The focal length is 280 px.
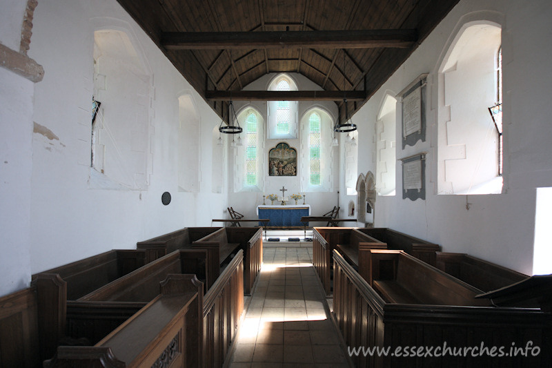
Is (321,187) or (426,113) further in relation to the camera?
(321,187)

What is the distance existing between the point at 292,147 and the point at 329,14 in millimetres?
5399

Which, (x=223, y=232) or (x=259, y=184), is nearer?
(x=223, y=232)

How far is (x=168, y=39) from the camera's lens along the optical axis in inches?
173

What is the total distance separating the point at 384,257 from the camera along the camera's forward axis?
10.2ft

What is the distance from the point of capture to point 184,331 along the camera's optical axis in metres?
1.35

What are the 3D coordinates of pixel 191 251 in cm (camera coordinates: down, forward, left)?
(76, 312, 95)

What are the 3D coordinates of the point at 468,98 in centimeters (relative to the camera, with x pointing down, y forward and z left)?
(-103, 332, -231)

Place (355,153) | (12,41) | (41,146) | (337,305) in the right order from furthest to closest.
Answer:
(355,153) > (337,305) > (41,146) > (12,41)

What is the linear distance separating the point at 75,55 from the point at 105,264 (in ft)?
6.60

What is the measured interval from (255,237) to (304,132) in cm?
701

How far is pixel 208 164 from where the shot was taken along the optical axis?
740 cm

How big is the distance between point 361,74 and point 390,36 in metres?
2.63

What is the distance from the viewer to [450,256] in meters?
2.94

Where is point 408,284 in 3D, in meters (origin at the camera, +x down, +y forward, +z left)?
(1.01, 2.76, -1.33)

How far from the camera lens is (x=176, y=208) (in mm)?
5059

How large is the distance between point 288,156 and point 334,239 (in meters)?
5.86

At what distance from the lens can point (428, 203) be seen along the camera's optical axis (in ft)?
12.2

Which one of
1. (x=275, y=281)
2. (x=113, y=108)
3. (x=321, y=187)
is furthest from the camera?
(x=321, y=187)

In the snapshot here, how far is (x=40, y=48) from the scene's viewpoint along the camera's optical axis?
2135 millimetres

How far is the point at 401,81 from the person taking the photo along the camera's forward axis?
4707mm

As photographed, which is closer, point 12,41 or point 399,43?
point 12,41

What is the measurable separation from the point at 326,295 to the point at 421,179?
6.85 feet
